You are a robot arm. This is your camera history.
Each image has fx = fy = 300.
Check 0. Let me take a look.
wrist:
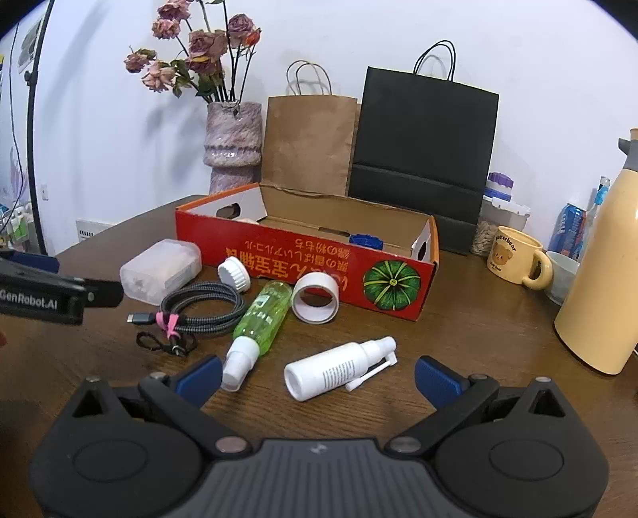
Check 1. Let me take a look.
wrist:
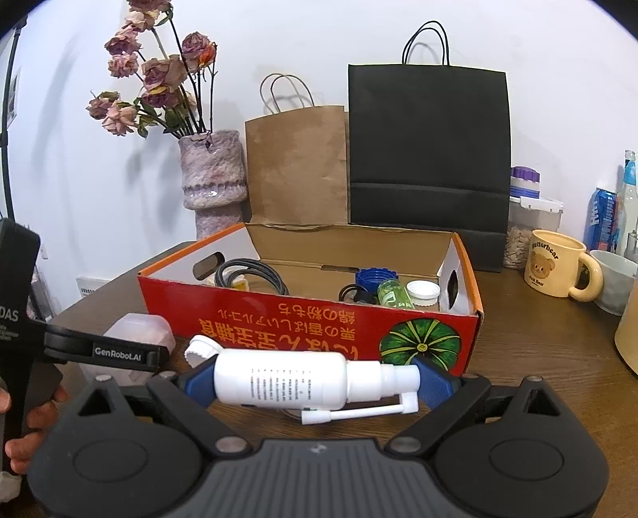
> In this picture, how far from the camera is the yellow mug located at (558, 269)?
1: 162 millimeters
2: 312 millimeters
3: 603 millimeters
2
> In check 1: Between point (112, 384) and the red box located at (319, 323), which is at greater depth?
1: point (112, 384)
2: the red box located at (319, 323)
2
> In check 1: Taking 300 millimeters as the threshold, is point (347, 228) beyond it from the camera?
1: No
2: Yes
2
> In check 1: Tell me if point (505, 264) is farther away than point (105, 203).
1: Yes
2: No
2
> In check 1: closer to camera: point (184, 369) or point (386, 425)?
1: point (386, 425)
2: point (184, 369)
1
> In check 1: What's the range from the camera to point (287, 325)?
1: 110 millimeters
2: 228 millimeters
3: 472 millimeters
2
